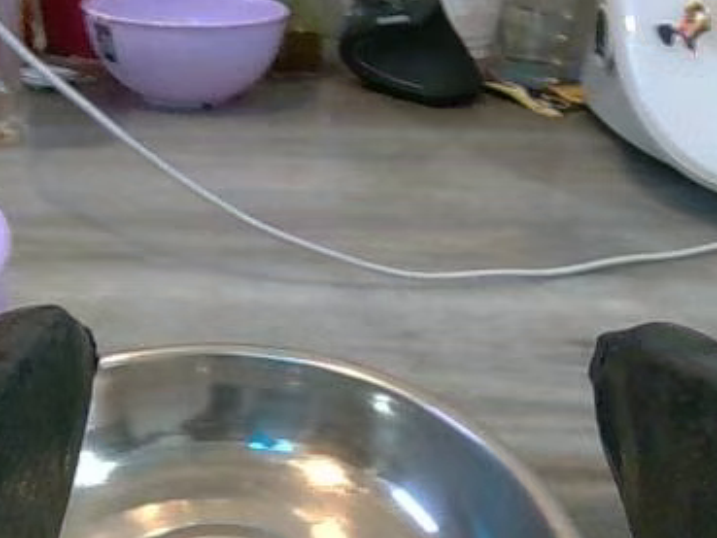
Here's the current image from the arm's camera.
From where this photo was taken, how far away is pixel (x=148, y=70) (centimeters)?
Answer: 51.1 centimeters.
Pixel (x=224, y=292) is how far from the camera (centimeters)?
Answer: 32.3 centimeters.
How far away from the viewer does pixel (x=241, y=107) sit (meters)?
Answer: 0.560 meters.
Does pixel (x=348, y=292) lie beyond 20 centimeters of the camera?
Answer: Yes.
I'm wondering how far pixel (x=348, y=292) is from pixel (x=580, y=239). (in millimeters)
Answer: 136 millimeters.
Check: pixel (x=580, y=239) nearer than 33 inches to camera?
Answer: Yes.
